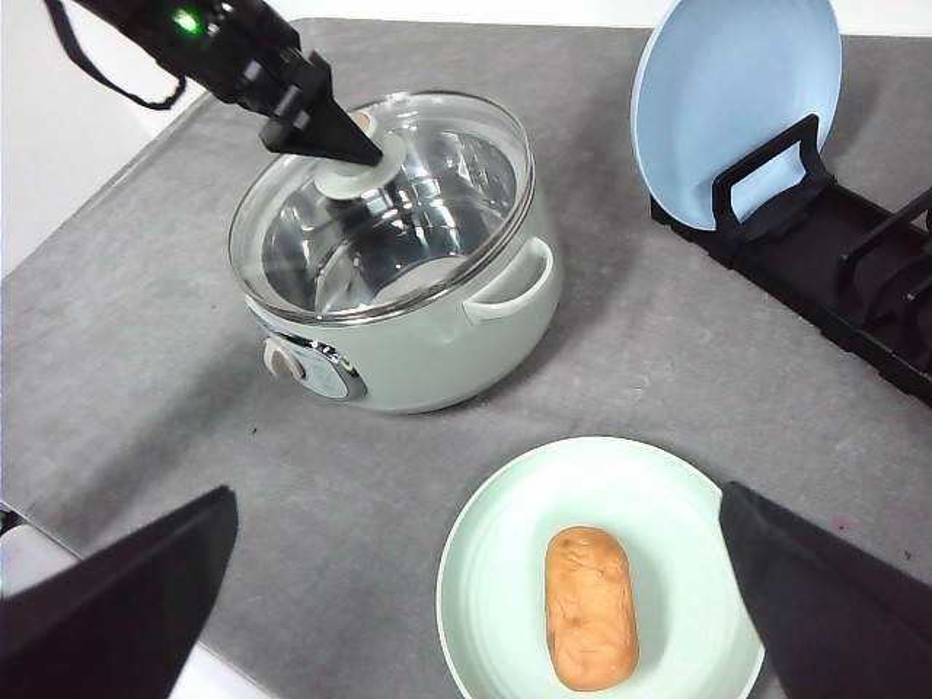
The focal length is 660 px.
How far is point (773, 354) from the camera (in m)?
0.491
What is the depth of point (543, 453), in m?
0.465
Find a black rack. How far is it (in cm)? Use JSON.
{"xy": [823, 255], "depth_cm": 52.1}
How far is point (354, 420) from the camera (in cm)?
55.1
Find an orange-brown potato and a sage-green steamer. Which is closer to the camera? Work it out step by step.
Orange-brown potato: pixel (590, 603), depth ≈ 37.3 cm
Sage-green steamer: pixel (439, 351), depth ≈ 45.6 cm
Depths: 37.3 < 45.6
Closer: orange-brown potato
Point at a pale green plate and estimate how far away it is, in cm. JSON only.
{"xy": [503, 559], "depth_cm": 44.3}
